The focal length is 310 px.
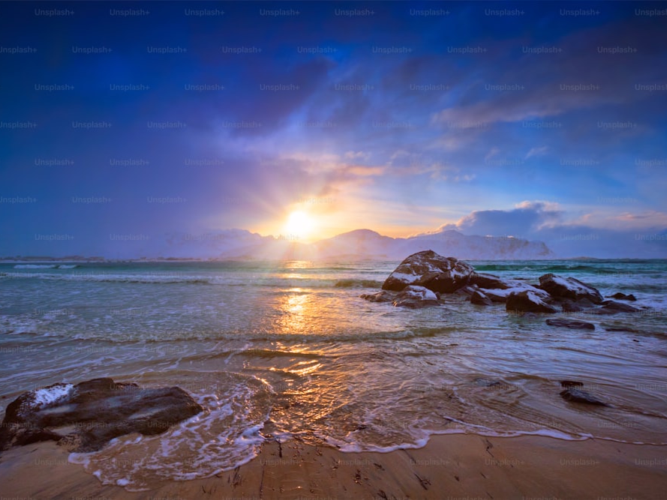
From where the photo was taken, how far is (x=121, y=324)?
907 centimetres

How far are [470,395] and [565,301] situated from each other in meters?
11.8

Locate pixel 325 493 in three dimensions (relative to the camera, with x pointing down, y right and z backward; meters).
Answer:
(2.03, -0.07, -2.55)

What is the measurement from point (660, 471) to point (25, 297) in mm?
22470

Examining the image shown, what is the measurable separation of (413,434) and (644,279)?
30952mm

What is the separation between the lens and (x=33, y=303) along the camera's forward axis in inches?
503

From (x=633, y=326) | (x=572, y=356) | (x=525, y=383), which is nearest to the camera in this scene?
(x=525, y=383)

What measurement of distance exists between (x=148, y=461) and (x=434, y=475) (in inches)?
107

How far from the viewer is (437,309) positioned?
492 inches

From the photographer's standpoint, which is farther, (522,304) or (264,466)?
(522,304)

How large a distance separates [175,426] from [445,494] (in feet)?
9.64

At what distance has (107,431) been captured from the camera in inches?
130

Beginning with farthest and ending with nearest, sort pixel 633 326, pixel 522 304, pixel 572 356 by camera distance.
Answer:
pixel 522 304 → pixel 633 326 → pixel 572 356

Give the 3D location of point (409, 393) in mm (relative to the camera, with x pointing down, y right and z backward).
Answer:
(2063, 1062, -4444)

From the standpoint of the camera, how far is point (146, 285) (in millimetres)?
22971

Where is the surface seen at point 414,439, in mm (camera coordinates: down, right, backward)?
(2038, 854, -3339)

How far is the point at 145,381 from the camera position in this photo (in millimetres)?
4880

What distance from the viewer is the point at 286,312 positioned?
11.5 m

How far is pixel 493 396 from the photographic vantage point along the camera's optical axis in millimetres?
4430

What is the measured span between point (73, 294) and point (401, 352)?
18.8 m

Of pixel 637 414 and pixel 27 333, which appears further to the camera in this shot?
pixel 27 333

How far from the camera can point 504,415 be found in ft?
12.8

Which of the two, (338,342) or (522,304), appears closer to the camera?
(338,342)
